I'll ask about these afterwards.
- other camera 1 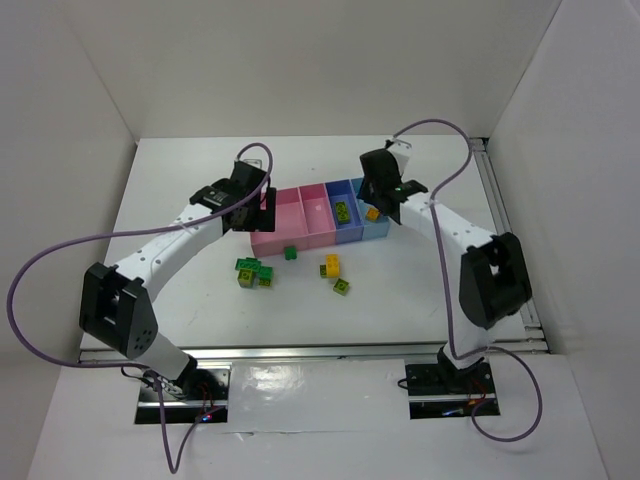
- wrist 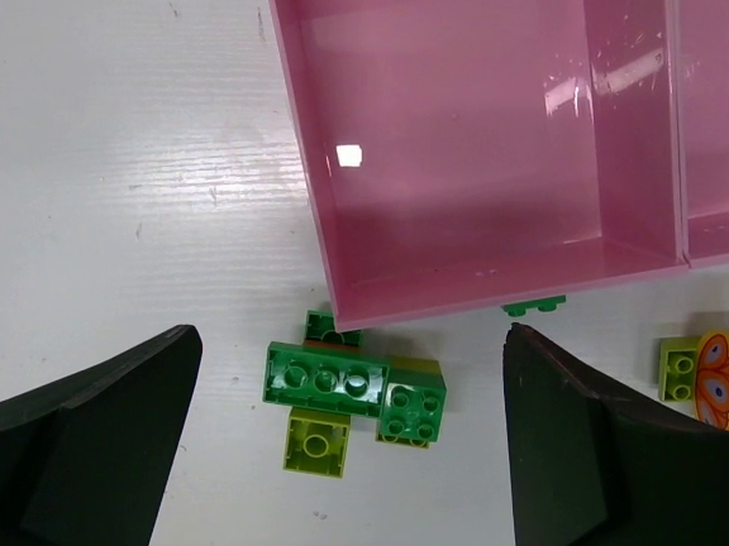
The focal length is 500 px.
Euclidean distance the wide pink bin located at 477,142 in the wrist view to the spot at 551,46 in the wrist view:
5.9 centimetres
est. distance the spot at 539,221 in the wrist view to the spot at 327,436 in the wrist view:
16.3 centimetres
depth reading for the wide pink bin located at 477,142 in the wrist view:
26.8 centimetres
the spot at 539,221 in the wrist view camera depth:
27.6 centimetres
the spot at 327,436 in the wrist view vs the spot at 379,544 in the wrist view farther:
The spot at 379,544 in the wrist view
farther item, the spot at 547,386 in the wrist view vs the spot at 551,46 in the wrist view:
The spot at 551,46 in the wrist view
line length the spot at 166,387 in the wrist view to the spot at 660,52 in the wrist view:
21.6 centimetres
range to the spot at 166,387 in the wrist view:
12.1 centimetres
